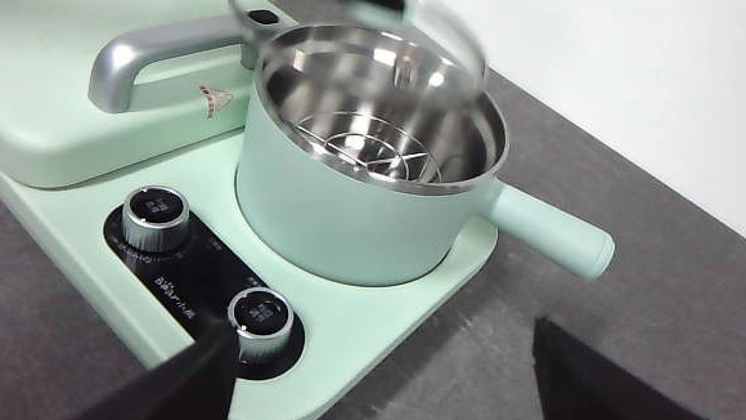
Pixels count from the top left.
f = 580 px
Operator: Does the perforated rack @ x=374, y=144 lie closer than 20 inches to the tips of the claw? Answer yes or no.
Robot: Yes.
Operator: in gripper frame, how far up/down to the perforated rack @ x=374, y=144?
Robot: Down 1.5 inches.
